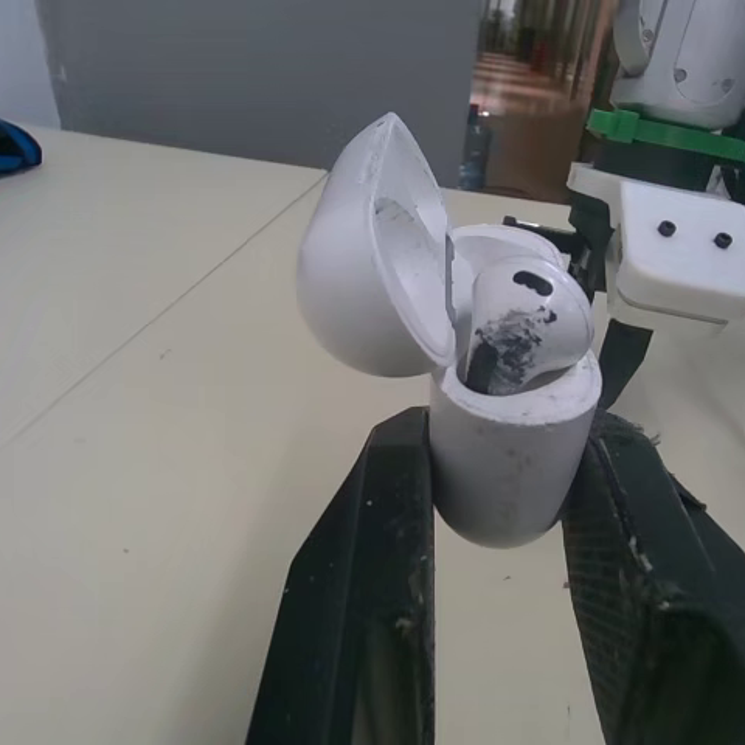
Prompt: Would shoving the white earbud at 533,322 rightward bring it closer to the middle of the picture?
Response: no

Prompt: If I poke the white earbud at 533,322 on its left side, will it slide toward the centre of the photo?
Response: no

